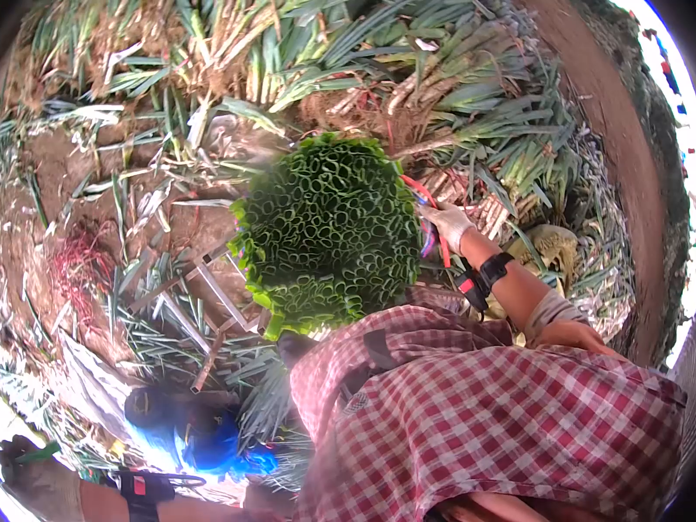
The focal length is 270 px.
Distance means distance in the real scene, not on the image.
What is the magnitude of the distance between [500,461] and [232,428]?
4.356 ft

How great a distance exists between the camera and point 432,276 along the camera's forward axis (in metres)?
1.137

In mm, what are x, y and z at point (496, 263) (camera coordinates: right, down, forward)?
(218, 2, 351)

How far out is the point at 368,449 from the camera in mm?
191

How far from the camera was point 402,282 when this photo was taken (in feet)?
1.637

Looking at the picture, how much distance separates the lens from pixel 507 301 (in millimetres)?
332

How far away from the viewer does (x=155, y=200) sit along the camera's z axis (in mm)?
861

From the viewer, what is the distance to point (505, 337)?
380mm

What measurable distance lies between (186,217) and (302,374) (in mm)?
777

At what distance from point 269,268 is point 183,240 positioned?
0.694 m

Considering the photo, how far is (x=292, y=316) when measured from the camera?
48.1 centimetres

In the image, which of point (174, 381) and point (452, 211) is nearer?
point (452, 211)

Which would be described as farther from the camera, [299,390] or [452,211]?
[299,390]

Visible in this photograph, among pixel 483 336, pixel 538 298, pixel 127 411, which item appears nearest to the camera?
pixel 538 298

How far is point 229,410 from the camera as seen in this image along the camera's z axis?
3.560ft

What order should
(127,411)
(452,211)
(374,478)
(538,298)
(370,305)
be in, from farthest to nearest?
(127,411)
(370,305)
(452,211)
(538,298)
(374,478)

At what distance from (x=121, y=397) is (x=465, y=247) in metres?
1.898

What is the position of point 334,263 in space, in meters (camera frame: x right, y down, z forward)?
(-0.025, 0.005, 0.489)

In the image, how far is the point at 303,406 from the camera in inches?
20.12

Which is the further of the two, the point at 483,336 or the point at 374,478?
the point at 483,336

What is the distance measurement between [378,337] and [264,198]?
0.976 ft

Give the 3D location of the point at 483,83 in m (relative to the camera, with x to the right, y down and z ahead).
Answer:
(0.457, -0.592, 0.661)

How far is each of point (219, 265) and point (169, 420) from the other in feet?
2.810
